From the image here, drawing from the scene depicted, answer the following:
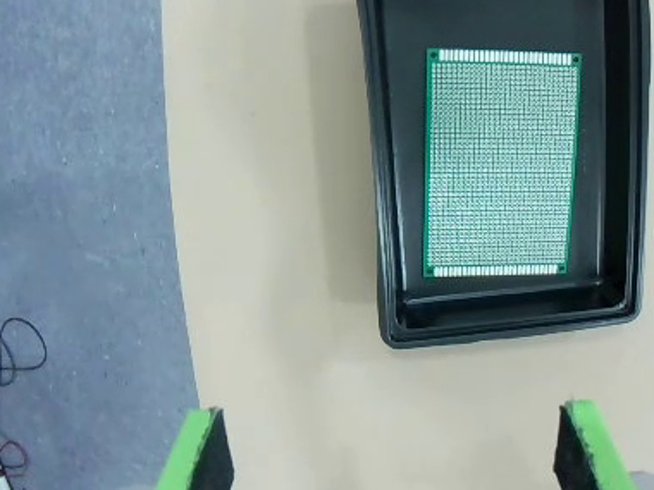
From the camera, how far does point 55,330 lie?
4.385 feet

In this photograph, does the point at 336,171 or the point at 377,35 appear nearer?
the point at 377,35

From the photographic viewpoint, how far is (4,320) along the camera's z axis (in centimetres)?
133.5

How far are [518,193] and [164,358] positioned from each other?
1.170 m

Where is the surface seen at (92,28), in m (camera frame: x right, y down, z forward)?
(-0.471, -0.420, 1.119)

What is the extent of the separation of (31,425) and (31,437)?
1.62 inches

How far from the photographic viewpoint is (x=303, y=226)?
32.3 cm

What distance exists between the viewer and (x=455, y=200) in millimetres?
314

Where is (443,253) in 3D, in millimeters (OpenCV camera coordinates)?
(61, 5, 323)

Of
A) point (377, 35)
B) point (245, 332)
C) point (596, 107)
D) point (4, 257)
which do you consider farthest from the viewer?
point (4, 257)

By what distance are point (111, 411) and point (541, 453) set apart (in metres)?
1.257

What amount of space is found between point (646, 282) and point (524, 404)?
104 millimetres

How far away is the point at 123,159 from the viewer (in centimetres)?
120.1

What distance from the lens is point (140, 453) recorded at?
4.727 feet

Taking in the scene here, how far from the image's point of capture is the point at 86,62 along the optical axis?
3.743 ft

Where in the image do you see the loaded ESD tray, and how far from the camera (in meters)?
(377, 152), 0.276 meters

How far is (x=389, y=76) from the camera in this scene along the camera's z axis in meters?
0.294

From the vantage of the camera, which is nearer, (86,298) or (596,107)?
(596,107)
